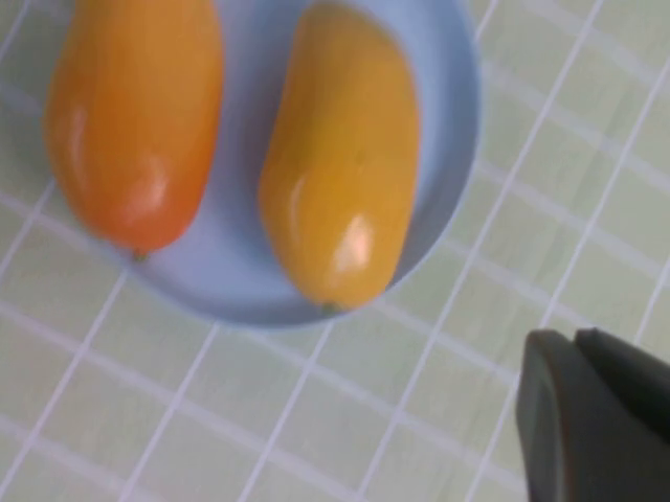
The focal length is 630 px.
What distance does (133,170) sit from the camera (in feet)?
0.78

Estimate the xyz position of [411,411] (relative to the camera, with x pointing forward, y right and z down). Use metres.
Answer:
(0.312, 0.039, 0.072)

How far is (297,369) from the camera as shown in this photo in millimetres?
306

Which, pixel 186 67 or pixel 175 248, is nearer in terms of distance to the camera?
pixel 186 67

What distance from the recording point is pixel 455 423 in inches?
12.41

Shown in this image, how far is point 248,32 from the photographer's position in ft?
1.00

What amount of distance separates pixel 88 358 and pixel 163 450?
55mm

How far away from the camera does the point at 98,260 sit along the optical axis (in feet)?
0.97

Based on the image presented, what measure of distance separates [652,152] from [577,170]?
0.141 feet

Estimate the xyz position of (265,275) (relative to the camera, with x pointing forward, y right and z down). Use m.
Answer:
(0.303, -0.032, 0.005)

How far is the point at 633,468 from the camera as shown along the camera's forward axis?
0.07 meters

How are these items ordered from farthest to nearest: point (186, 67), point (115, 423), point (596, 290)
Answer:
point (596, 290) → point (115, 423) → point (186, 67)

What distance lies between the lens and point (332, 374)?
1.010 ft

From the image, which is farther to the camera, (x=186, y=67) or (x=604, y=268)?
(x=604, y=268)

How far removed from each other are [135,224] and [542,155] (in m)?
0.20

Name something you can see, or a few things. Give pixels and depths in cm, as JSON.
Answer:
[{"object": "blue plate", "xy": [445, 63], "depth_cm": 31.0}]

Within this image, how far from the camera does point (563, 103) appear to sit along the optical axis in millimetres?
328
